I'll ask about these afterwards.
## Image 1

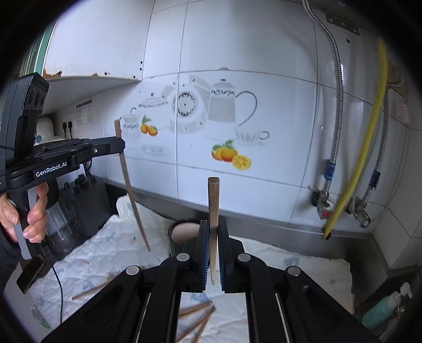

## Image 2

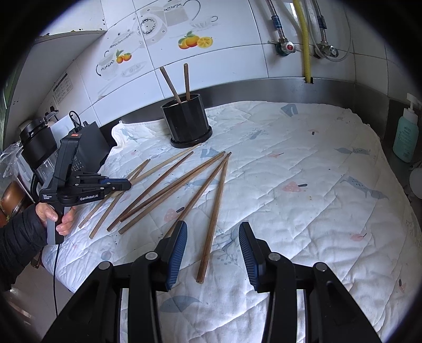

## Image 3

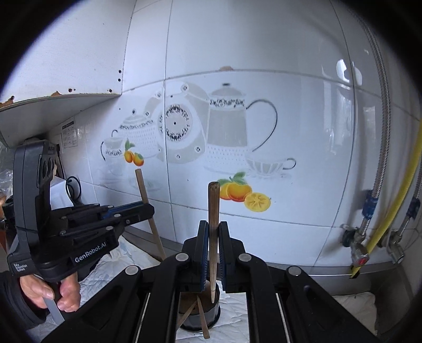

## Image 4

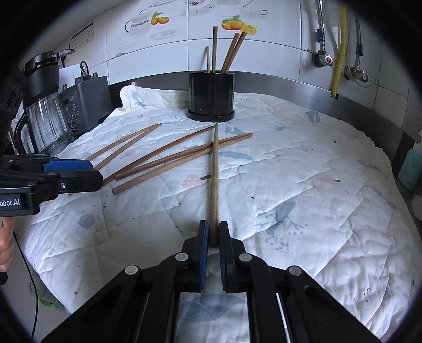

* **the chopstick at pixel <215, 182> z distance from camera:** 0.17 m
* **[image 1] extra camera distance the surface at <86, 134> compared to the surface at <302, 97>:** 0.25 m
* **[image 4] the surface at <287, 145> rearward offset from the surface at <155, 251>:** 0.15 m
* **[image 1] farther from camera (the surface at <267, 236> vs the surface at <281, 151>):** the surface at <267, 236>
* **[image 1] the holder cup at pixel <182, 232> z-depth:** 0.39 m
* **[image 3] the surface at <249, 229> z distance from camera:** 0.29 m
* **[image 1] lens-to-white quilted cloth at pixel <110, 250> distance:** 0.38 m
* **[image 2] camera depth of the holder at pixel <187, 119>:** 0.34 m
